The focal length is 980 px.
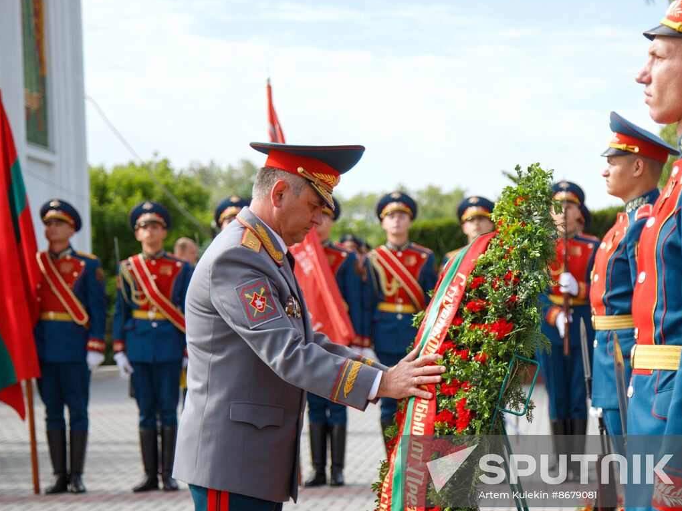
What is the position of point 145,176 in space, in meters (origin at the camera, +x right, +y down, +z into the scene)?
(-10.26, -4.14, 51.95)

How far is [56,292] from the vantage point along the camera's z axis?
344 inches

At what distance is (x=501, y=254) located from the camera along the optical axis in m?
3.45

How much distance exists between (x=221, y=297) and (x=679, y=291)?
4.88 feet

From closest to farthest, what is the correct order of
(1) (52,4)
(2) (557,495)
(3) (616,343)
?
(3) (616,343), (2) (557,495), (1) (52,4)

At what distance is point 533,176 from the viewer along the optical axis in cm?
351

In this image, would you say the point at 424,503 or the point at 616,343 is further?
the point at 616,343

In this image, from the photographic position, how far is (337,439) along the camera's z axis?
8581 mm

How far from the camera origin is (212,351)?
337cm

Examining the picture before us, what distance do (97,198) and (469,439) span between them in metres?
49.5

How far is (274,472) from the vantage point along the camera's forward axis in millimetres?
3388

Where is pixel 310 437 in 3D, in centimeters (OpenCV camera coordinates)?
(-27, 160, 867)

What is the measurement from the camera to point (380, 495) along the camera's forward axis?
3.61 m

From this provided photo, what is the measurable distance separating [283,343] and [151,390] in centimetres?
560

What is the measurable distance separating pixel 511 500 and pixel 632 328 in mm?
1244

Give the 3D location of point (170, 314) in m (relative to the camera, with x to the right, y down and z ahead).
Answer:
(-1.47, 0.51, 8.54)

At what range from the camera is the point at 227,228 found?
138 inches

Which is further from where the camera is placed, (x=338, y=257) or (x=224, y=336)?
(x=338, y=257)

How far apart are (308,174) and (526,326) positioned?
94cm

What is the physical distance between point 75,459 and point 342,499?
242 cm

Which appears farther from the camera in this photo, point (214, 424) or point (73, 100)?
point (73, 100)

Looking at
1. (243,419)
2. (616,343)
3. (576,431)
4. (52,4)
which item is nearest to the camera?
(243,419)

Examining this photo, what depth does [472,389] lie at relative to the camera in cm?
332
